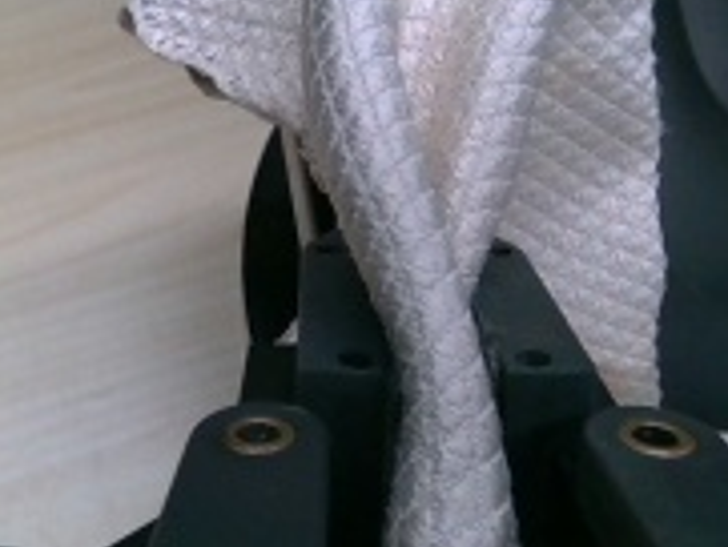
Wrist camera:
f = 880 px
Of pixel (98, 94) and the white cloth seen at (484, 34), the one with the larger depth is pixel (98, 94).
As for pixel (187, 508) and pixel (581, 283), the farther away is pixel (581, 283).
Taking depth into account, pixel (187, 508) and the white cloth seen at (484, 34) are 6.7 centimeters apart.
